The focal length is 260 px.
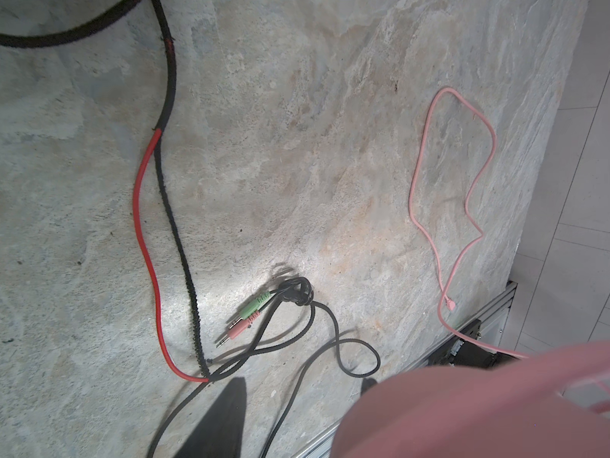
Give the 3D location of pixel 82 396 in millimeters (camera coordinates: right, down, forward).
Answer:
(-166, 117, 182)

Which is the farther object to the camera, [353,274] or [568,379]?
[353,274]

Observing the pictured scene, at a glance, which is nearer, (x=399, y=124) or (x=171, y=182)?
(x=171, y=182)

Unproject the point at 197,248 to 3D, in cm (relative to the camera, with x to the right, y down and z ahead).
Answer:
(-8.6, 1.5, 20.4)

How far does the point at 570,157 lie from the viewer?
1.961ft

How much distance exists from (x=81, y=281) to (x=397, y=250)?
339 mm

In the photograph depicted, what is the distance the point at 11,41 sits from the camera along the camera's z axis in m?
0.12

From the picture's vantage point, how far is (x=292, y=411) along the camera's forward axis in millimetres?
322

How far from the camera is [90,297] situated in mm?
171

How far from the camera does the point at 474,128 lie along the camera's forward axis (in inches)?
15.38

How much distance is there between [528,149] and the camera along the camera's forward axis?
0.52 meters

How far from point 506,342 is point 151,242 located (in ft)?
3.29

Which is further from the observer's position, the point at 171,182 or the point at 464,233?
the point at 464,233

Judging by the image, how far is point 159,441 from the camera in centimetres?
22.6

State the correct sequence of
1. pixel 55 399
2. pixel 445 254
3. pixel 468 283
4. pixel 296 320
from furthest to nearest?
pixel 468 283 > pixel 445 254 > pixel 296 320 > pixel 55 399

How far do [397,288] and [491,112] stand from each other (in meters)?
0.29

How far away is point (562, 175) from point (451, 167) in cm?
45.5

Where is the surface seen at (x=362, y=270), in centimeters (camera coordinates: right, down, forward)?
(7.4, 5.2, 32.8)

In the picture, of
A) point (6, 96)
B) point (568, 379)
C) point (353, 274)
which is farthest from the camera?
point (353, 274)

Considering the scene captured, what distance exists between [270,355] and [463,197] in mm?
381

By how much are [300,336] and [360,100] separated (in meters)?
0.24

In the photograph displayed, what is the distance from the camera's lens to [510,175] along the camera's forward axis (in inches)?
20.03

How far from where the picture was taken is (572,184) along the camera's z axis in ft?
1.97
